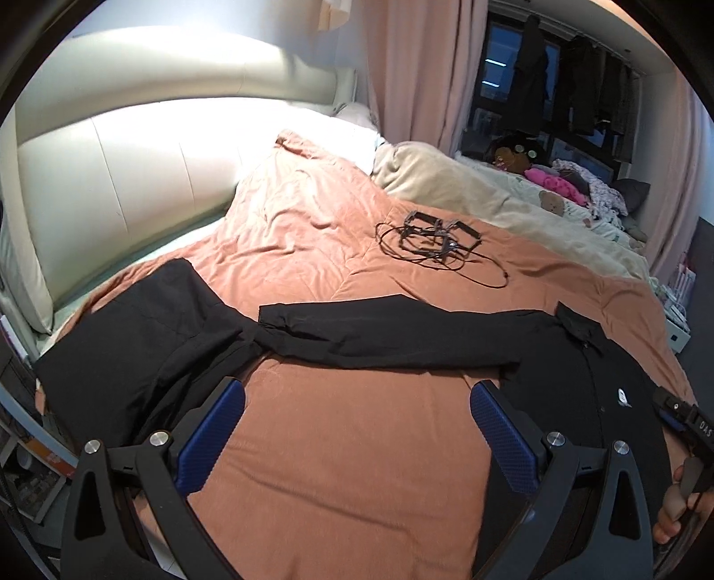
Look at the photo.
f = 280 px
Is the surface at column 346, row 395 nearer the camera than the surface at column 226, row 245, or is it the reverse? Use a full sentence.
Of the surface at column 226, row 245 and the surface at column 346, row 395, the one nearer the lens is the surface at column 346, row 395.
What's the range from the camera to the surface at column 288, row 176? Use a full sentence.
The z-distance from the camera to the surface at column 288, row 176 is 73.2 cm.
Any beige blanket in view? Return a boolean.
True
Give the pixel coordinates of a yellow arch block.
I don't see the yellow arch block anywhere in the frame.
